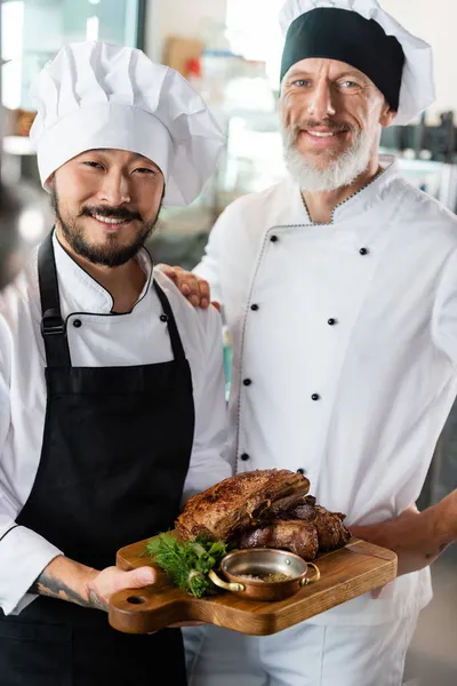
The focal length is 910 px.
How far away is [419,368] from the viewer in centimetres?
221

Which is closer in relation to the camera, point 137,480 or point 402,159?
point 137,480

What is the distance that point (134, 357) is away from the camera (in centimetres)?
200

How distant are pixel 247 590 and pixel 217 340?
2.74 feet

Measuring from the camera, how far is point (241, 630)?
1.51 meters

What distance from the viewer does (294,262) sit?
7.46ft

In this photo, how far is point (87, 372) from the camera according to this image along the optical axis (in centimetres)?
189

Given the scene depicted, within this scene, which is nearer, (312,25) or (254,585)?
(254,585)

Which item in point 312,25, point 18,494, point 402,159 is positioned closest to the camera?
point 18,494

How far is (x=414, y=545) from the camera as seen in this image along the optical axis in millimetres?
2213

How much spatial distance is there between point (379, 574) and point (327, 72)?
118cm

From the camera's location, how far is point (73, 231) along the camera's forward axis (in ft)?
6.31

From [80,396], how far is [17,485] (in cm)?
22

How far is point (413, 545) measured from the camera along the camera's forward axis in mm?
2211

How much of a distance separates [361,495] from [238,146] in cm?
210

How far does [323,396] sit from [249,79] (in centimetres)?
209

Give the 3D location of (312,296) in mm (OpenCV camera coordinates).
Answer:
(205, -113, 2225)

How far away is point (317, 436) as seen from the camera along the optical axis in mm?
2186

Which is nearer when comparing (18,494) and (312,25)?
(18,494)

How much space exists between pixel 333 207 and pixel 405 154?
1.66m

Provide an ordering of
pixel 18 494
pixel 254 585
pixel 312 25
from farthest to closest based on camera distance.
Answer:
1. pixel 312 25
2. pixel 18 494
3. pixel 254 585

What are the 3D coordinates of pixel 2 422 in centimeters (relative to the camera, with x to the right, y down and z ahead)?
(-45, 16, 182)

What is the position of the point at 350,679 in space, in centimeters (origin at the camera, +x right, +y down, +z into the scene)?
(29, 79, 214)
